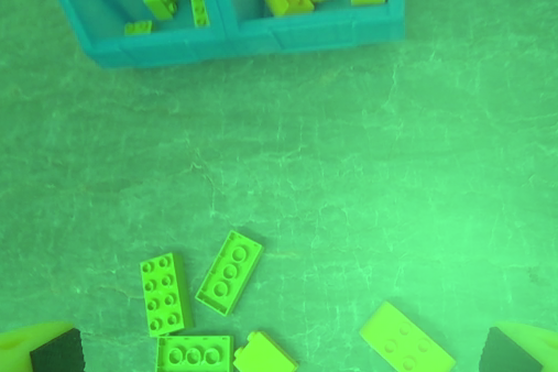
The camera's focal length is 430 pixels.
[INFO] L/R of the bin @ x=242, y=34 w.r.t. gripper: Left
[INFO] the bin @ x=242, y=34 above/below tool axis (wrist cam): Up 21 mm
